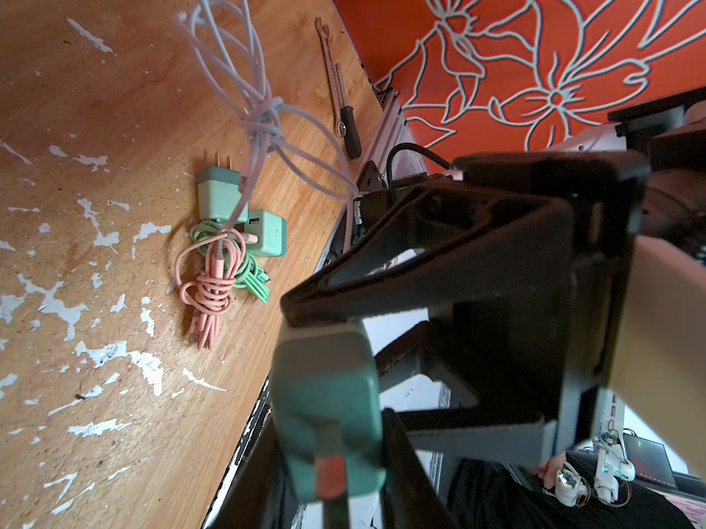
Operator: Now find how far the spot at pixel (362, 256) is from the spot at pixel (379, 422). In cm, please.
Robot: 4.9 cm.
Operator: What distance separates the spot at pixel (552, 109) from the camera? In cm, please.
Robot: 59.1 cm.
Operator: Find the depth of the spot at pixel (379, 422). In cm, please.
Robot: 7.6 cm.
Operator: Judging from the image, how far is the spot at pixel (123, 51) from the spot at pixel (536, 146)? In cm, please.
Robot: 72.3 cm.
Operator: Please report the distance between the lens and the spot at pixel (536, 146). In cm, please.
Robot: 65.5 cm.
